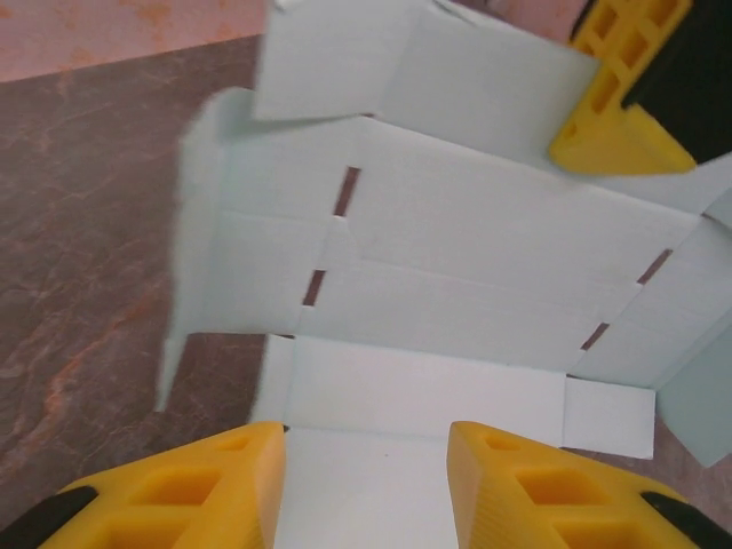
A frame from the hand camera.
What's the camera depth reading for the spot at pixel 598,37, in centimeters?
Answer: The range from the camera to the spot at pixel 598,37 is 14 cm.
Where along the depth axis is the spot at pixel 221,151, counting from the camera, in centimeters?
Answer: The photo places the spot at pixel 221,151 at a depth of 13 cm.
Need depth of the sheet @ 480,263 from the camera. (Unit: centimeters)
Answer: The distance from the camera to the sheet @ 480,263 is 18 cm.
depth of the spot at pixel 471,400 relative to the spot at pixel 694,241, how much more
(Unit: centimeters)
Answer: Subtracting the depth of the spot at pixel 694,241 from that of the spot at pixel 471,400 gives 3 cm.
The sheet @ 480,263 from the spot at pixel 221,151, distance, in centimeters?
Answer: The segment joining the sheet @ 480,263 and the spot at pixel 221,151 has a length of 11 cm.
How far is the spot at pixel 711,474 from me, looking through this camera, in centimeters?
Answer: From the lens, the spot at pixel 711,474 is about 27 cm away.
